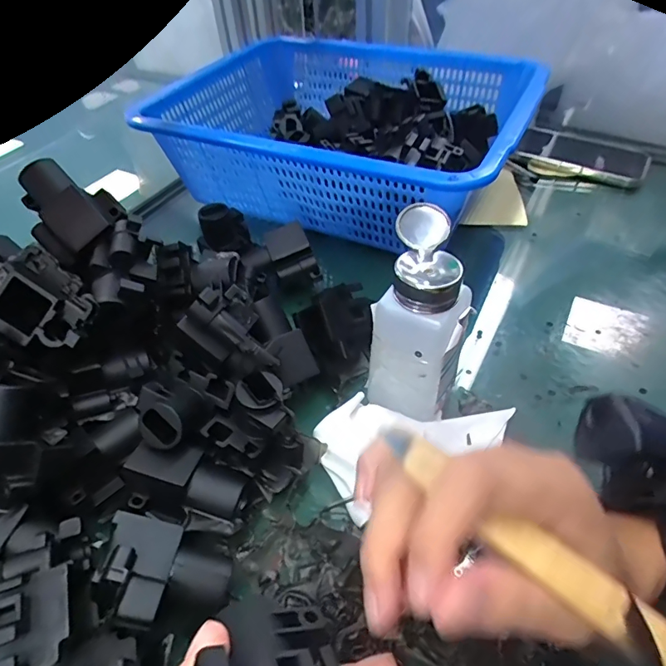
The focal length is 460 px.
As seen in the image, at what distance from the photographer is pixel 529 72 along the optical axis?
0.497 m

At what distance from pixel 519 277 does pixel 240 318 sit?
2.128 ft

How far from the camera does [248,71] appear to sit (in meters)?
0.614

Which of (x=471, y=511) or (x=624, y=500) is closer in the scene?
(x=471, y=511)

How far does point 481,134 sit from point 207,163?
12.47 inches

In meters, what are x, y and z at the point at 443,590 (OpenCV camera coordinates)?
(0.031, 0.073, 0.131)

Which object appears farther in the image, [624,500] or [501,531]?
[624,500]

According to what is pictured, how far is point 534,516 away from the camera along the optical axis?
0.500 ft

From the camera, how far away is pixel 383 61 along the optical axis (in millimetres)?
605

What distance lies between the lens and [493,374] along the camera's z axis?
0.375 meters

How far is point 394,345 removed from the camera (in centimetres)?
29.9

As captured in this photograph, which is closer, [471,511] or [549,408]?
[471,511]

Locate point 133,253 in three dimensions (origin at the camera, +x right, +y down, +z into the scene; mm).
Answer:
(-140, -55, 324)

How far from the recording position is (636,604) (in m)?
0.143

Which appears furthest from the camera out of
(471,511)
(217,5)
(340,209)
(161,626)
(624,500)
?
(217,5)

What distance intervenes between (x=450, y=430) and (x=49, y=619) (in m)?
0.258

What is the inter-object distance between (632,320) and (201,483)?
1.271ft

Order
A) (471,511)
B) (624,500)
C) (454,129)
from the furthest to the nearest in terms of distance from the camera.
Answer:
1. (454,129)
2. (624,500)
3. (471,511)

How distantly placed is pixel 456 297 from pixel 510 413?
11.9 cm

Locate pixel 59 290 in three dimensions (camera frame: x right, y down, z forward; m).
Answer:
(-0.178, -0.028, 0.301)

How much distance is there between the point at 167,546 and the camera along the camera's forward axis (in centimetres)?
25.3

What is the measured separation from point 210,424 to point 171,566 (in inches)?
3.41

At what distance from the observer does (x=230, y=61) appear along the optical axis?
0.587 m
